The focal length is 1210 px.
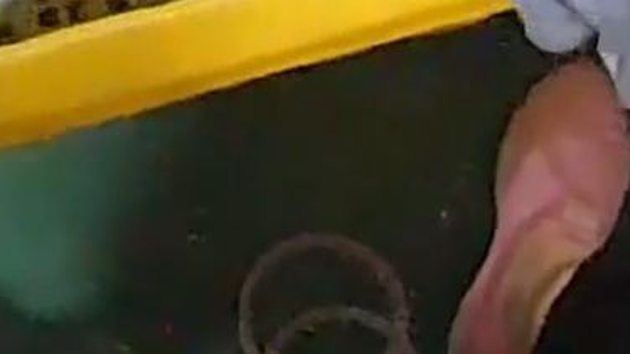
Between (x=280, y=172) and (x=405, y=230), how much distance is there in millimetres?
93

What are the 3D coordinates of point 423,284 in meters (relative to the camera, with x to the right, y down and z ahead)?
(0.073, 0.072, 0.815)

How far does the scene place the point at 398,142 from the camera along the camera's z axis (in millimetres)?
811

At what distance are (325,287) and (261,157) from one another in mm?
97

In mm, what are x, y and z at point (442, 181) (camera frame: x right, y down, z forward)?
(85, 3, 816)

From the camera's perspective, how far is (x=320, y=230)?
80.8 centimetres

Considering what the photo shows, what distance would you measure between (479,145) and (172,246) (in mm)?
215

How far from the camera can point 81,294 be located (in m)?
0.777

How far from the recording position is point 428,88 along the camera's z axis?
80.9 centimetres

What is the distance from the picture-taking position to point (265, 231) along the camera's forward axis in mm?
801

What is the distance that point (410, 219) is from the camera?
0.815 meters

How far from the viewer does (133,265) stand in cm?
78.6

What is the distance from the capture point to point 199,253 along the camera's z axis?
795 millimetres

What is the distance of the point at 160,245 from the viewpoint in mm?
790

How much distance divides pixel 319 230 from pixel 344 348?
8.1 cm

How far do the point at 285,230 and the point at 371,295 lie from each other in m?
0.073

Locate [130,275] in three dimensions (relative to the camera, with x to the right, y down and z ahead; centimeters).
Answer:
(-12.1, 6.4, 78.5)

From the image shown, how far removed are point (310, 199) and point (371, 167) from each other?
46 millimetres
